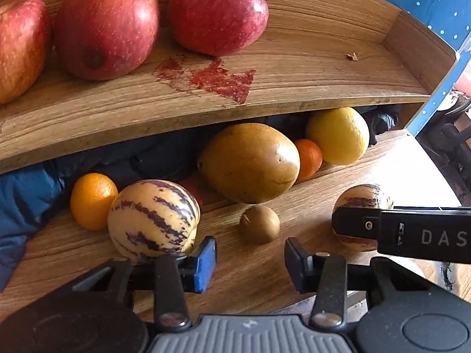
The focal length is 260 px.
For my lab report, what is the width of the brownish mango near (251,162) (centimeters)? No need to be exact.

6 centimeters

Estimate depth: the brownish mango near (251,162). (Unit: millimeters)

Close to 163 millimeters.

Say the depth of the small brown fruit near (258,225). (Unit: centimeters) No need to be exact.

Roughly 17 centimeters.

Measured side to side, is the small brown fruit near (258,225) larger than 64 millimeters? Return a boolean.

false

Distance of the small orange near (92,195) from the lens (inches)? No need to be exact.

5 inches from the camera.

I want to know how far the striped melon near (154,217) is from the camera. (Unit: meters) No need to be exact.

It's about 0.12 meters away.

